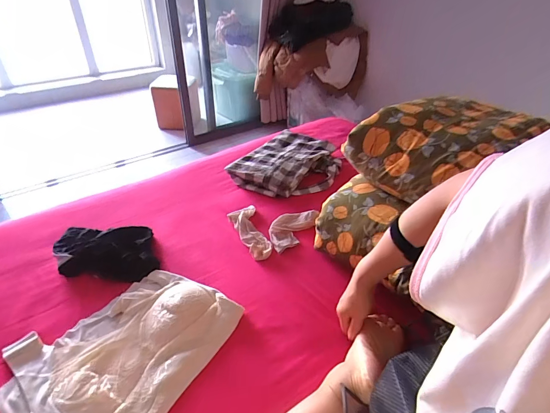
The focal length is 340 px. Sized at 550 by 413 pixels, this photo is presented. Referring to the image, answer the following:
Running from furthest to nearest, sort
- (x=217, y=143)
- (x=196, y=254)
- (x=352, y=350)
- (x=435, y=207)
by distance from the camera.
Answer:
(x=217, y=143), (x=196, y=254), (x=352, y=350), (x=435, y=207)

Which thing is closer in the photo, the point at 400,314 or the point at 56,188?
the point at 400,314

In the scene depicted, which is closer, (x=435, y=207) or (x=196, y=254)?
(x=435, y=207)

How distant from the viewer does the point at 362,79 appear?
2.124 meters

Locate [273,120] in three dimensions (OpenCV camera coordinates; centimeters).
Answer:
(-1.3, -59.2, 231.1)

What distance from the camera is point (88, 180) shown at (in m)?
1.881

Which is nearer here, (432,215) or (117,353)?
(432,215)

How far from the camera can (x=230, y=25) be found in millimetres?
2134

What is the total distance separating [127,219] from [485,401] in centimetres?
77.1

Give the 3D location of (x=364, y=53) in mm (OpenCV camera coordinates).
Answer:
(547, -931, 2049)

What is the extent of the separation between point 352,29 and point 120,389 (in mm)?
2125

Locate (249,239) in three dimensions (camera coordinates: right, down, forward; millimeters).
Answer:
(-58, 73, 757)

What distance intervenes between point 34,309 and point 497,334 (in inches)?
28.00

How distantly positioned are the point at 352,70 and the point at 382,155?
5.584 ft

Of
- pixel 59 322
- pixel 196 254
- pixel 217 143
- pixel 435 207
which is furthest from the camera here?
pixel 217 143

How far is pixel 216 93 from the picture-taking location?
7.604 ft

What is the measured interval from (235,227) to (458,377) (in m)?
0.577

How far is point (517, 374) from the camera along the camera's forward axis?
209 mm

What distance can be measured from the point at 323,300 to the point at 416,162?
301mm

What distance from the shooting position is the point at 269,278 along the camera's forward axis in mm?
676

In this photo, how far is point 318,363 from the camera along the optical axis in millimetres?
559

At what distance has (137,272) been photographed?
68.9 cm

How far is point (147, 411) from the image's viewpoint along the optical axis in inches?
18.87
